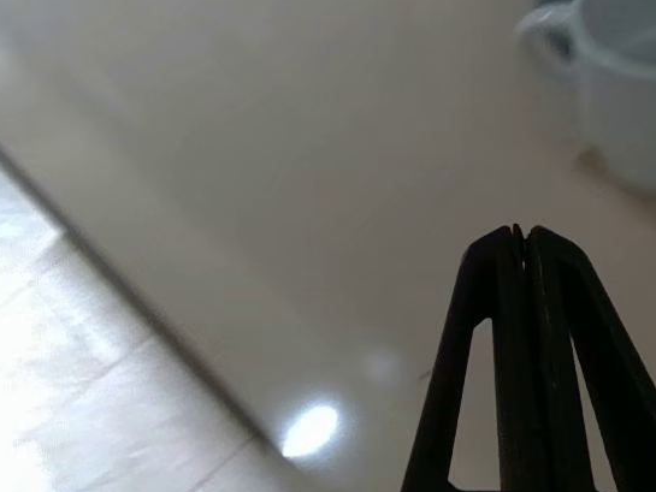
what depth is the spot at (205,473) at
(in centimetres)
approximately 131.6 cm
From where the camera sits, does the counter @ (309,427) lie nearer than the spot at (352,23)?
yes
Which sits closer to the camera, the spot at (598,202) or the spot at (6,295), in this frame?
the spot at (598,202)
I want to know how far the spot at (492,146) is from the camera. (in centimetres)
approximately 36.9 cm
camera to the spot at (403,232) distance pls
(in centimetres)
approximately 35.3 cm
